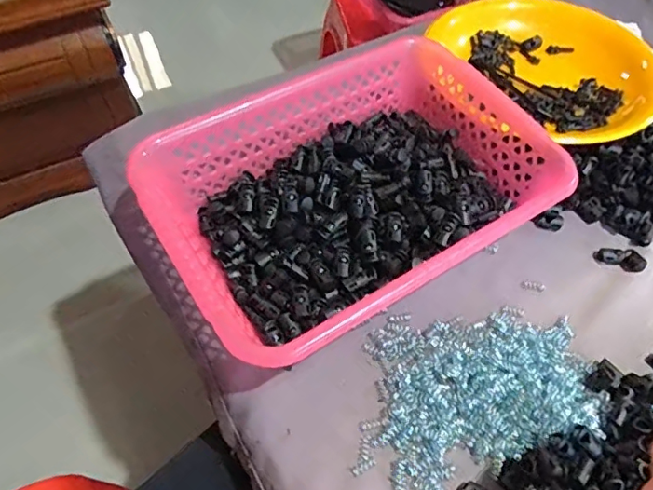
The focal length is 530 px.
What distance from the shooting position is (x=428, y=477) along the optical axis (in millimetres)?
352

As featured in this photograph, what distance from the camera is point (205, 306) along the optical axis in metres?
0.334

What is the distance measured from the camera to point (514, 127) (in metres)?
0.449

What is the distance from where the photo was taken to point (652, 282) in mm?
440

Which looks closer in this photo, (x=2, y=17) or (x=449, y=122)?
(x=449, y=122)

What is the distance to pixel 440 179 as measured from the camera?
0.444 m

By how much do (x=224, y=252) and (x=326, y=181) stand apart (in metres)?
0.103

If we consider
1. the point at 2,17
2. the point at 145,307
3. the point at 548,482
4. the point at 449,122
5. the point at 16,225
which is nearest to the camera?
the point at 548,482

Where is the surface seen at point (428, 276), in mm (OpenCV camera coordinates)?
(69, 21, 356)

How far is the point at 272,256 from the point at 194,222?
0.086 meters

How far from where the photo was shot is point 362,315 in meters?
0.340

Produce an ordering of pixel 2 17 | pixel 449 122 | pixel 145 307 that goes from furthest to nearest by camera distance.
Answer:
pixel 145 307, pixel 2 17, pixel 449 122

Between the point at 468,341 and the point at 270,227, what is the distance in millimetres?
178

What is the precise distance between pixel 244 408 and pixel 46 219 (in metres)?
0.892

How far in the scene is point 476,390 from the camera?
0.375 meters

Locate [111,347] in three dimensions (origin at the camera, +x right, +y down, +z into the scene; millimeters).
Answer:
(-607, 291, 1518)

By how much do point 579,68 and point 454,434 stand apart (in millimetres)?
445

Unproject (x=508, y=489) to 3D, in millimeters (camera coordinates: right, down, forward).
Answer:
(121, 163, 346)

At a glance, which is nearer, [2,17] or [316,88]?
[316,88]

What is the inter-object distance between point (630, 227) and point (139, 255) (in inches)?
17.04

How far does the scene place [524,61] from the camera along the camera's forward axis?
1.950ft

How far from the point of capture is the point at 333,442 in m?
0.366

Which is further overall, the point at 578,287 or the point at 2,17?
the point at 2,17
